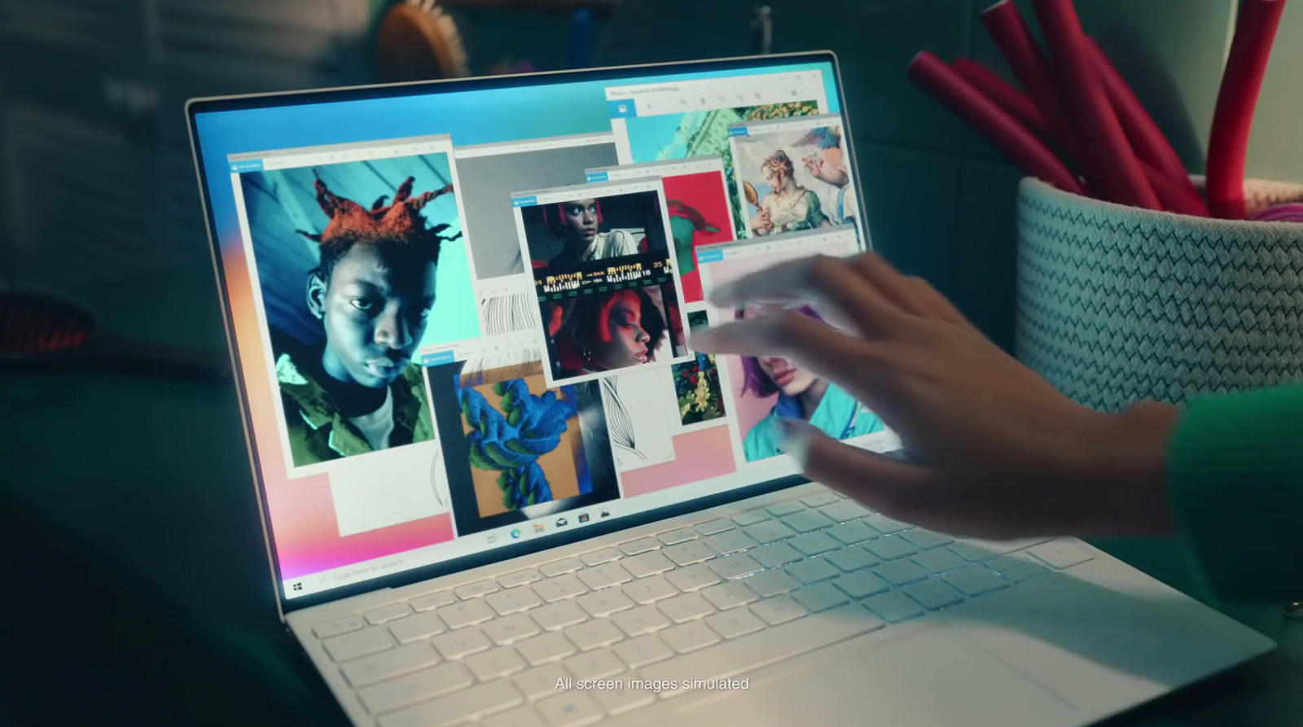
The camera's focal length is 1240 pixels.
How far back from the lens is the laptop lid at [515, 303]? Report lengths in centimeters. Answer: 54.0
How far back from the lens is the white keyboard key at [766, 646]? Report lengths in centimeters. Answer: 46.6
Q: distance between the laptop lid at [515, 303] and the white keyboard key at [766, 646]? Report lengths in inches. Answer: 7.2
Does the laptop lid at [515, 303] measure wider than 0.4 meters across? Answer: No
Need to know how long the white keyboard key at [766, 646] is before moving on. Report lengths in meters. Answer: 0.090
